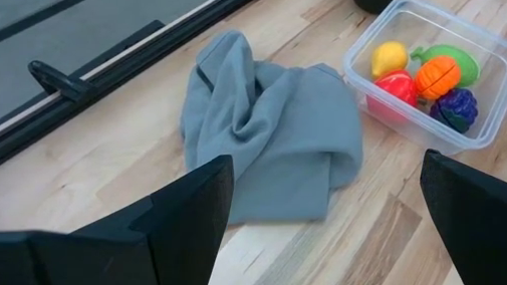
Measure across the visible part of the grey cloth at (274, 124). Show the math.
Real size: about 18.5 cm
Endpoints: (182, 129), (359, 121)
Size in the image = sqrt((359 - 182)^2 + (129 - 121)^2) = 177 px
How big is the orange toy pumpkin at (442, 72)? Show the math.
Real size: about 5.5 cm
Endpoints: (418, 91), (456, 62)
Size in the image = sqrt((456 - 418)^2 + (91 - 62)^2) = 48 px
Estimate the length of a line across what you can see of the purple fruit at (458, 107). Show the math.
Real size: about 4.2 cm
Endpoints: (440, 97), (475, 117)
Size in the image = sqrt((475 - 440)^2 + (117 - 97)^2) = 40 px
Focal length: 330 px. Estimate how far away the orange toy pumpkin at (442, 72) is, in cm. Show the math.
Distance from the camera = focal length * real size / size in the image = 330 * 5.5 / 48 = 37.8 cm
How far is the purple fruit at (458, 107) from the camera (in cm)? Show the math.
Distance from the camera = focal length * real size / size in the image = 330 * 4.2 / 40 = 34.6 cm
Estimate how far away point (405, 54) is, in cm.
40.3
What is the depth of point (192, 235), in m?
0.075
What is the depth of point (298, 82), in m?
0.362
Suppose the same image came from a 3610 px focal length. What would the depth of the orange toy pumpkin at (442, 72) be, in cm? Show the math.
Distance from the camera = focal length * real size / size in the image = 3610 * 5.5 / 48 = 413.6 cm
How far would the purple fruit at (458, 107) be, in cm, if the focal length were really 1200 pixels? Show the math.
Distance from the camera = focal length * real size / size in the image = 1200 * 4.2 / 40 = 126.0 cm
